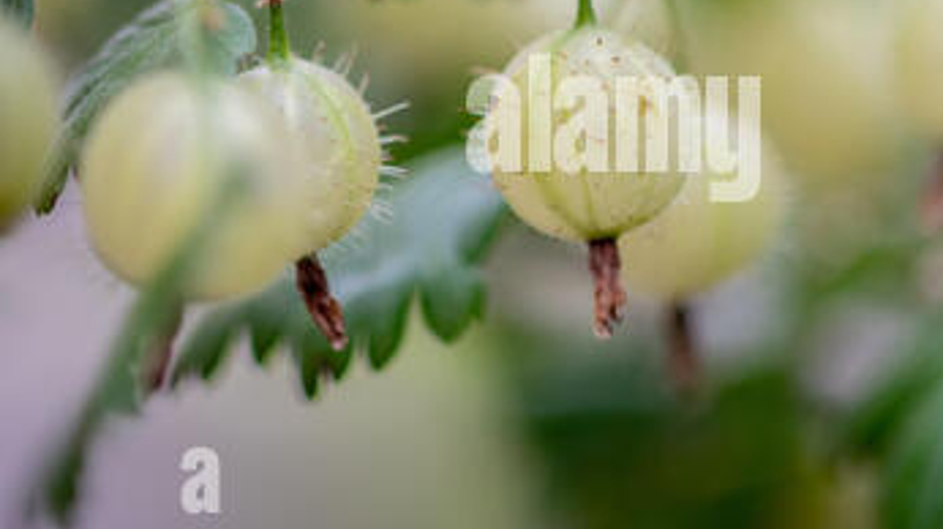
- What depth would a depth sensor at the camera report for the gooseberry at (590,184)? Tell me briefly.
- Measured from the camera, the gooseberry at (590,184) is 11.1 cm away.
